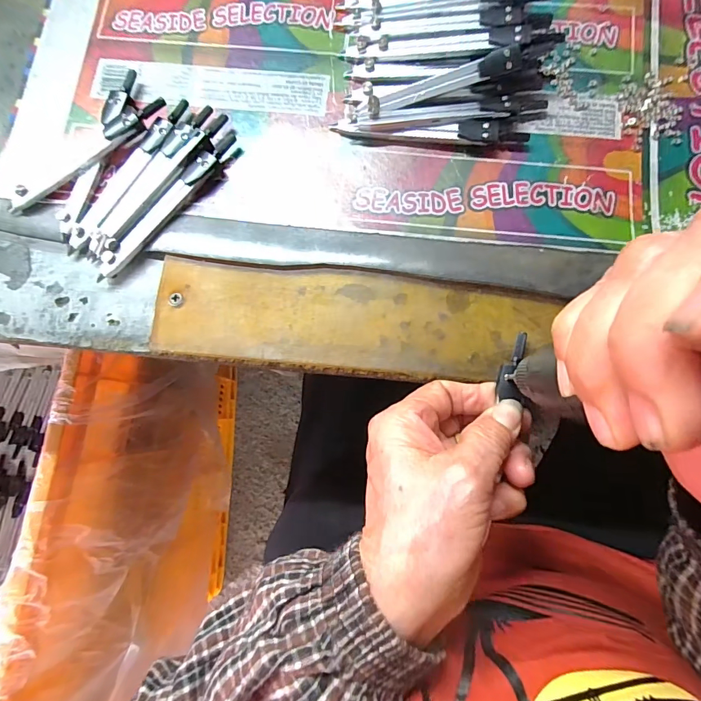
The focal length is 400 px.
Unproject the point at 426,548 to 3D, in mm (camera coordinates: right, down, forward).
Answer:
(30, 77, 155)

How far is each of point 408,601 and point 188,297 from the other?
19.0 cm

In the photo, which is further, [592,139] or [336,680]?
[592,139]

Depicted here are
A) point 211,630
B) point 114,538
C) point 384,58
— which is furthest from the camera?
point 114,538

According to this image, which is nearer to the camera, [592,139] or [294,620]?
[294,620]

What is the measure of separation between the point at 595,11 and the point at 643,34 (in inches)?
1.29

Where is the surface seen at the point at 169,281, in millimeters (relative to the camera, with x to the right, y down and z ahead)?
(-106, -41, 236)

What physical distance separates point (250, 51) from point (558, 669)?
1.263 ft

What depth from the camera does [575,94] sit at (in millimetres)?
245

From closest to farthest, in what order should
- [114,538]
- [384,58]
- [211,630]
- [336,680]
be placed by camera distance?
[336,680], [211,630], [384,58], [114,538]

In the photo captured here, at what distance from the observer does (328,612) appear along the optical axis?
161 mm

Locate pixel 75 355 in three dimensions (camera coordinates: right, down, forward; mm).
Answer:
(-244, 4, 356)

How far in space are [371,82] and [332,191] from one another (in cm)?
7.4

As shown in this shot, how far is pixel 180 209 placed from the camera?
242 mm

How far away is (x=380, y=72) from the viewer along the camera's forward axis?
24.9 centimetres

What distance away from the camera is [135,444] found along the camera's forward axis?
18.44 inches

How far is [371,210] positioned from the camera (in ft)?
0.78

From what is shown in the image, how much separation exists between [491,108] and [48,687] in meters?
0.57

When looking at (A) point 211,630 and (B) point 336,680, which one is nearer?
(B) point 336,680

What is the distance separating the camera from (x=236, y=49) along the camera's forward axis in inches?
10.29

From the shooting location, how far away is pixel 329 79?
0.839ft

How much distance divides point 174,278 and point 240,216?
5.4cm

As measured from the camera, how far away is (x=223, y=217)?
240mm
